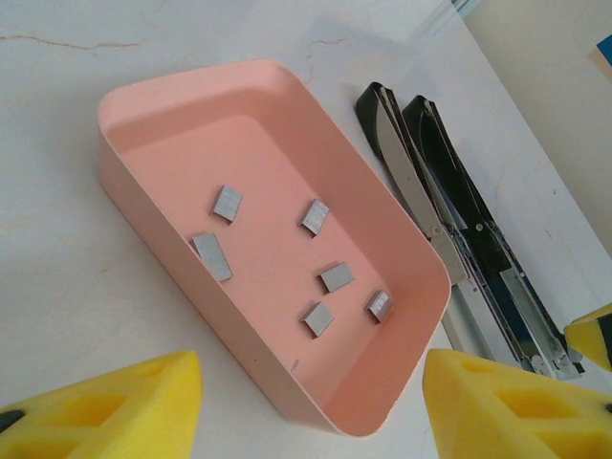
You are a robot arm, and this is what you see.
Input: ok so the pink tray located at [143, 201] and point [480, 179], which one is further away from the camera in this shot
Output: Point [480, 179].
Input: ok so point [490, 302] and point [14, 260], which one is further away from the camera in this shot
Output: Point [490, 302].
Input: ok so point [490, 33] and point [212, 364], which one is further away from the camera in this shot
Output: Point [490, 33].
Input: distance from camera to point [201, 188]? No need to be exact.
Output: 8 inches.
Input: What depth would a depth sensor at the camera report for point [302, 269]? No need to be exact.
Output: 9 inches.
